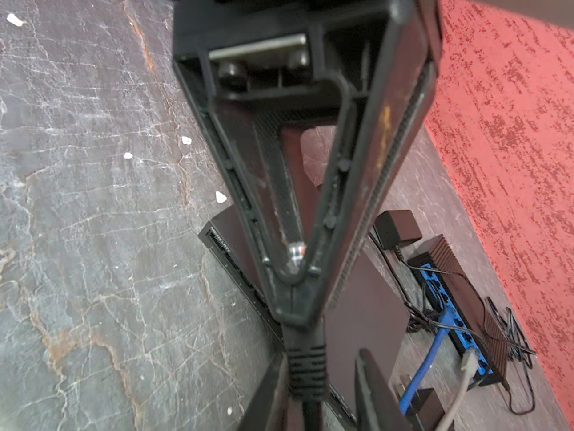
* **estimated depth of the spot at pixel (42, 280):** 0.155 m
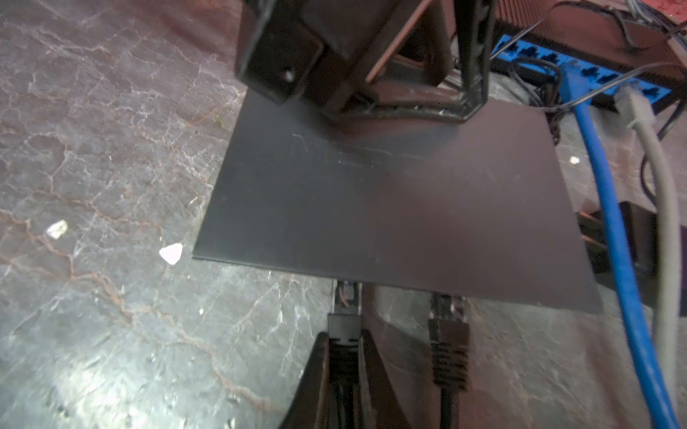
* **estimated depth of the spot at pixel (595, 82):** 0.167 m
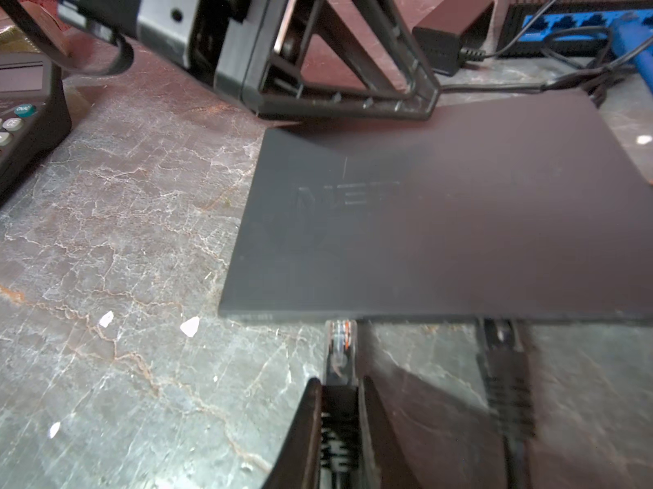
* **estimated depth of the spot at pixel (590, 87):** 0.141 m
